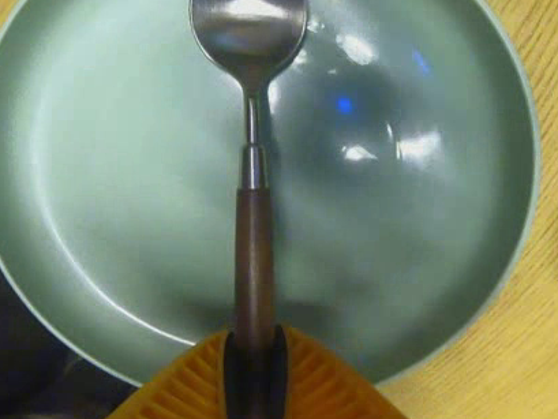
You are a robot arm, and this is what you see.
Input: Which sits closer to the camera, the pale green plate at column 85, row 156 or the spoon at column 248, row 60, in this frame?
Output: the spoon
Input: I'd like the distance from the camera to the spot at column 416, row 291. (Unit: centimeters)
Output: 16.0 cm
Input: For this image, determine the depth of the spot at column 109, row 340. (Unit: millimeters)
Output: 162 mm
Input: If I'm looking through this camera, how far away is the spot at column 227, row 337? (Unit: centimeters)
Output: 14.0 cm
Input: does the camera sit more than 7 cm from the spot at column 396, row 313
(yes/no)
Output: yes
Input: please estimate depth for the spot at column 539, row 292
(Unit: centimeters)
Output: 17.3 cm
